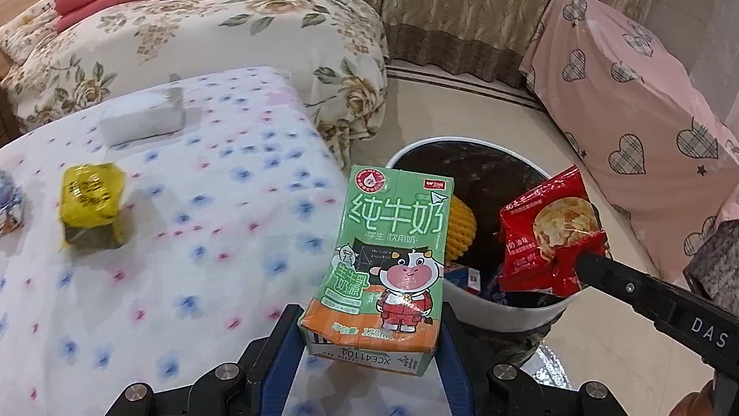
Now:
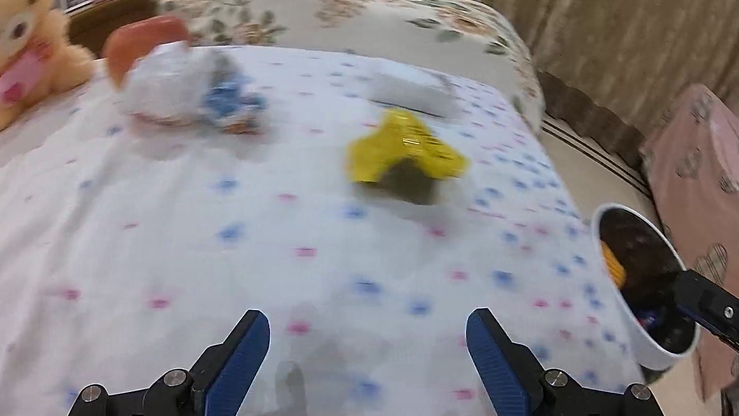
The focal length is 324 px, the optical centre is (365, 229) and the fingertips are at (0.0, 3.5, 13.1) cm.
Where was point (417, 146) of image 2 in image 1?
[79, 198]
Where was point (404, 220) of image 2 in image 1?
[99, 271]
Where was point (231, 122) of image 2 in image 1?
out of view
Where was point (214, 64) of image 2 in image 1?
out of view
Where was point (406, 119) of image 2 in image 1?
[80, 173]
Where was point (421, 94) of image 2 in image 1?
[143, 120]
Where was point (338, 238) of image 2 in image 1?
[52, 308]
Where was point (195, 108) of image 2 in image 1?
out of view
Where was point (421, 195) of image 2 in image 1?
[112, 239]
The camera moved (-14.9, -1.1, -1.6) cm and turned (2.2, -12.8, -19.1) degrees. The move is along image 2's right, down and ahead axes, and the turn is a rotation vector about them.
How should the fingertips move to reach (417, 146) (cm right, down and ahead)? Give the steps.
Match in image 1: (79, 198)
Lens distortion: too large to triangulate
Estimated depth: about 17.4 cm
Right of the camera: about 2.9 cm
Down from the camera: about -4.6 cm
From the fingertips = (right, down, depth) - fingertips = (2.9, -4.6, 17.4) - (0.0, 3.5, 13.1) = (2.9, -8.1, 4.3) cm
Between the fingers? no
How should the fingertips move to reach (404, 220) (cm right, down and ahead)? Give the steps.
Match in image 1: (99, 271)
Lens distortion: too large to triangulate
Estimated depth: about 19.4 cm
Right of the camera = (x - centre x) * depth / focal length = (404 - 365) * 19.4 / 324 = 2.3 cm
Down from the camera = (y - centre y) * depth / focal length = (220 - 229) * 19.4 / 324 = -0.5 cm
From the fingertips = (right, down, depth) - fingertips = (2.3, -0.5, 19.4) - (0.0, 3.5, 13.1) = (2.3, -4.0, 6.3) cm
Between the fingers? no
